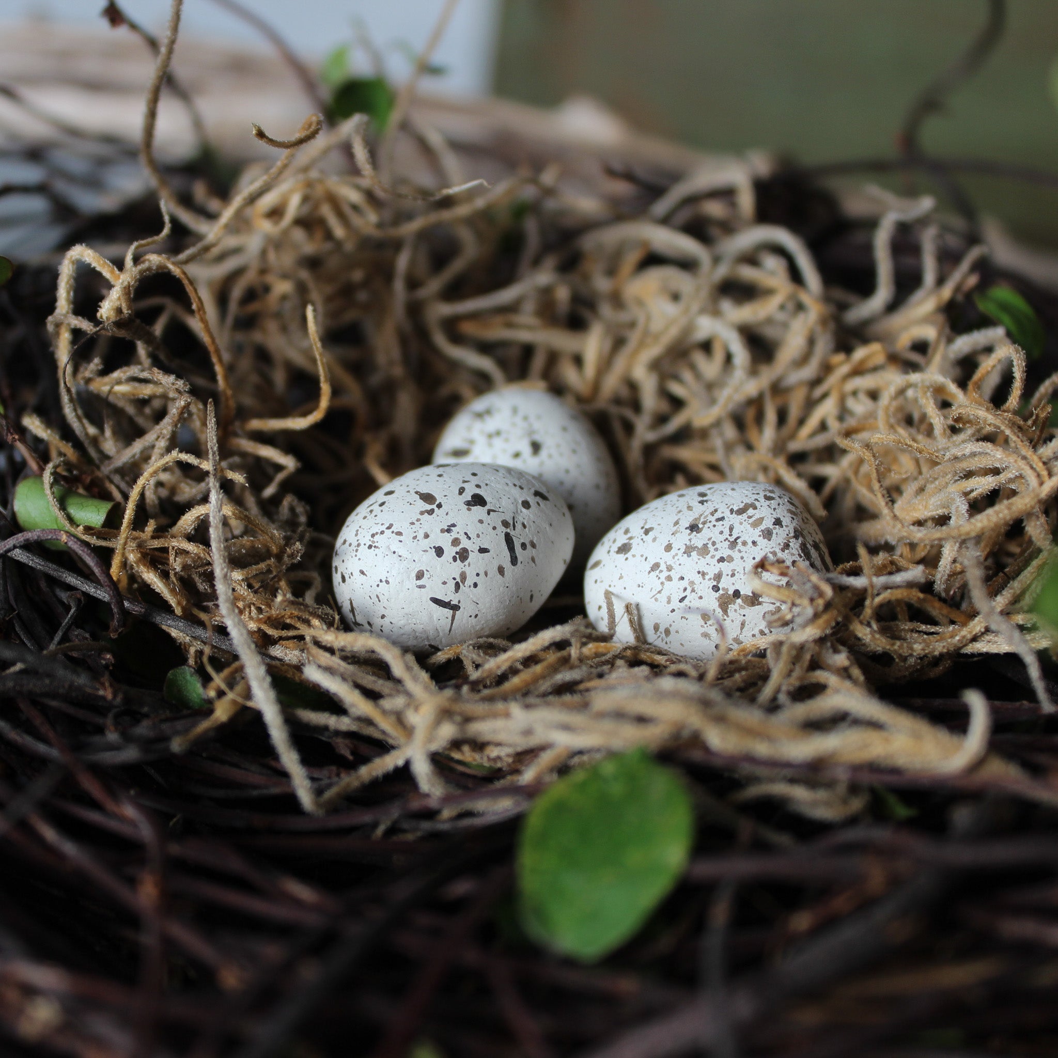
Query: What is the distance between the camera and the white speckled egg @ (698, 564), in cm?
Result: I'd estimate 13.1 cm.
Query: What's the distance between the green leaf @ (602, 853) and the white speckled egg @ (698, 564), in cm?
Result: ~4.3 cm
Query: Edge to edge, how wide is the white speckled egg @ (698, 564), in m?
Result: About 0.018 m across.
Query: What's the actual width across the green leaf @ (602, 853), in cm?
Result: About 1.7 cm across.
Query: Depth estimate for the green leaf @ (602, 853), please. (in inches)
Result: Roughly 3.8 in from the viewpoint.
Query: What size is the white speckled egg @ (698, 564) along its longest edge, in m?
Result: 0.027 m end to end.
